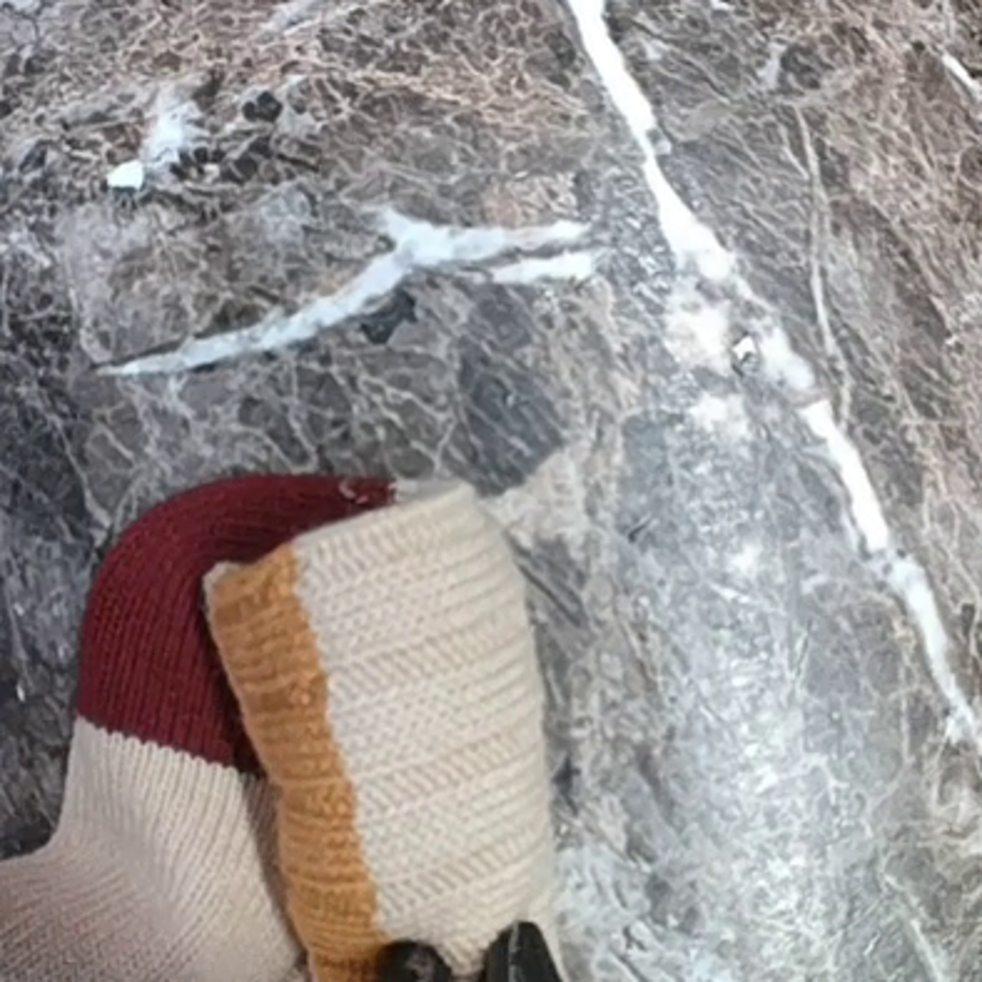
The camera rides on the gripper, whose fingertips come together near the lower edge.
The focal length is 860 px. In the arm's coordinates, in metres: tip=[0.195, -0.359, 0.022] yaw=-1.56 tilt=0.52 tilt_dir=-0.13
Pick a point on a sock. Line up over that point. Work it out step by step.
Sock: at (375, 641)
Where the gripper would land: (461, 913)
Offset right in the picture: about -0.011 m
Offset up in the picture: about 0.040 m
Picture right, in the arm's axes = (cos(yaw), sin(yaw)) = (cos(-1.56), sin(-1.56)) = (0.011, -1.000)
Picture up, in the arm's axes = (-sin(yaw), cos(yaw)) = (1.000, 0.011)
Move = offset right * picture right + offset up * picture up = -0.011 * (0.011, -1.000) + 0.040 * (1.000, 0.011) = (0.040, 0.011) m
New position = tip + move = (0.195, -0.359) + (0.040, 0.011) = (0.235, -0.348) m
Length of the move = sqrt(0.040^2 + 0.011^2) = 0.041 m
Lined up before moving (within 0.02 m)? 0.041 >= 0.02, so no
